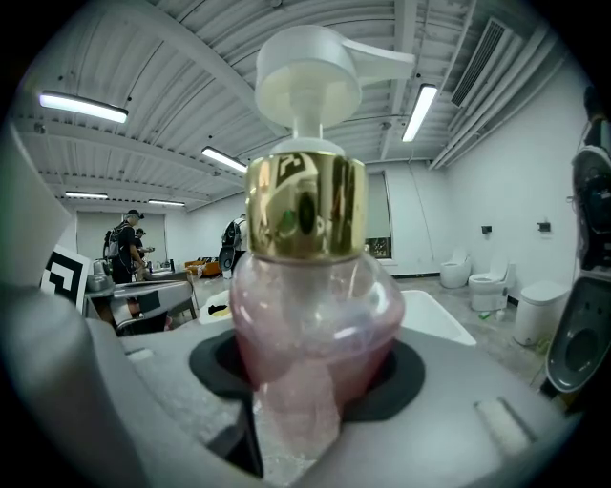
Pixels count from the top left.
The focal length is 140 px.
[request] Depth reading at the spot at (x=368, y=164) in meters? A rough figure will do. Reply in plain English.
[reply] Depth: 3.1 meters.
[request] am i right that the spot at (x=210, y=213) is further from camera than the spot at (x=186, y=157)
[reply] Yes.
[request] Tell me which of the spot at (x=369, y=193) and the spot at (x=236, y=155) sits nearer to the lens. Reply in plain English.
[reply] I'd say the spot at (x=236, y=155).
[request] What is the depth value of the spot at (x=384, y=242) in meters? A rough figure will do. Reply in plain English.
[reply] Roughly 3.2 meters from the viewpoint.
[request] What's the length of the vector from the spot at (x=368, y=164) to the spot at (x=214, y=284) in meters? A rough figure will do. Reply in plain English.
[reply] It comes to 5.2 meters.
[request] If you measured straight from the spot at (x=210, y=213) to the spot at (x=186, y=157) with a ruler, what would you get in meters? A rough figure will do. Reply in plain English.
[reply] ~3.1 meters
